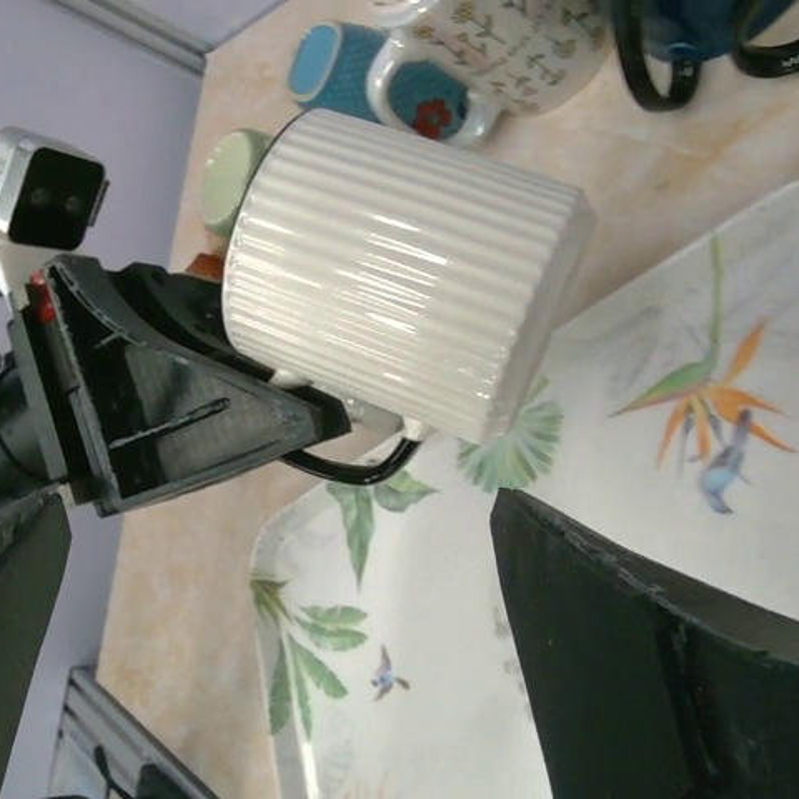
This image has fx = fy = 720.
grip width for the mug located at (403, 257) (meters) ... 0.097
